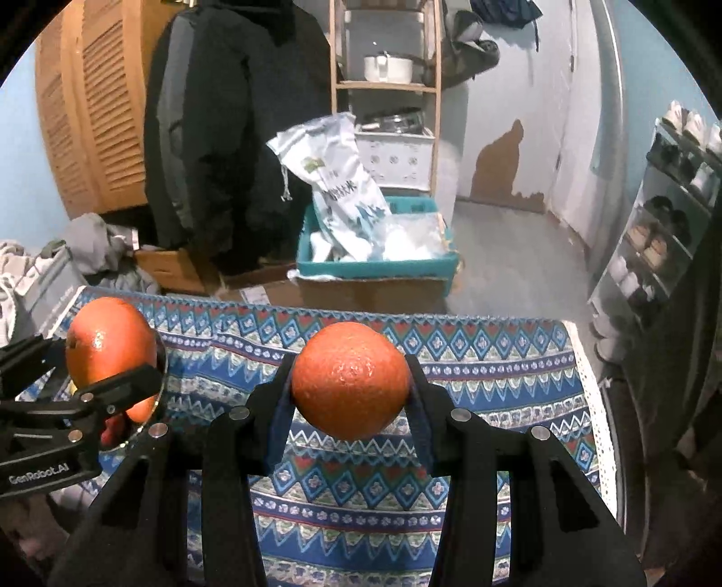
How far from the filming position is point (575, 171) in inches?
44.87

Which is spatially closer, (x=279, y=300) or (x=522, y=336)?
(x=522, y=336)

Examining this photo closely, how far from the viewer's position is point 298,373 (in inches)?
3.85

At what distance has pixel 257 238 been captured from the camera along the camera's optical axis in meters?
0.774

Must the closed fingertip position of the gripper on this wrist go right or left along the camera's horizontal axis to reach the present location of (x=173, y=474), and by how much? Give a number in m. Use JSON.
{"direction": "left", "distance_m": 0.048}

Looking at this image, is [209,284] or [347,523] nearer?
[347,523]

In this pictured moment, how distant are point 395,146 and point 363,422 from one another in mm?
744

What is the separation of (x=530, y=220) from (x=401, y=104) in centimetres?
113.1

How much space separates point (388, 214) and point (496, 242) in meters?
0.858

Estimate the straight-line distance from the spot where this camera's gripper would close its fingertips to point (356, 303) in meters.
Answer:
0.519

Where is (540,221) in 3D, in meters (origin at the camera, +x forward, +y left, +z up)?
(1.425, -1.213, 0.452)

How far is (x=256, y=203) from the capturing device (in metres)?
0.679

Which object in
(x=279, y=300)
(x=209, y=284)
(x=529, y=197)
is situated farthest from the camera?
(x=529, y=197)

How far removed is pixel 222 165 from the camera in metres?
0.539

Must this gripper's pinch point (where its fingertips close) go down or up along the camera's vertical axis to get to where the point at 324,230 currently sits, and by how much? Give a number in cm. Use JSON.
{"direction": "up", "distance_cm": 17.9}

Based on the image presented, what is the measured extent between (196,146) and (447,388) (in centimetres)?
67.2

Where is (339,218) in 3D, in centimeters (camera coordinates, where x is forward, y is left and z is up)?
(61.7, 2.2, 16.6)

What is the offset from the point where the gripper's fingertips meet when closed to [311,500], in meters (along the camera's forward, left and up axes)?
(0.119, 0.044, -0.198)

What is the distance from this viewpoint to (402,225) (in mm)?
595

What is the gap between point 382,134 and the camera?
652 mm

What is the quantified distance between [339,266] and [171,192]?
0.496 m

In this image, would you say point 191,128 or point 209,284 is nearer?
point 191,128

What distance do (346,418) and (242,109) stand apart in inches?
25.74

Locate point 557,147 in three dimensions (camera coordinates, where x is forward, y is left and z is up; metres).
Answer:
(1.179, -1.285, 0.891)

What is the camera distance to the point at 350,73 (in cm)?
76.9

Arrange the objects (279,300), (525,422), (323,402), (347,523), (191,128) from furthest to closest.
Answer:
(279,300), (191,128), (525,422), (347,523), (323,402)

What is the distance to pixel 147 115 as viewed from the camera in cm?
47.9
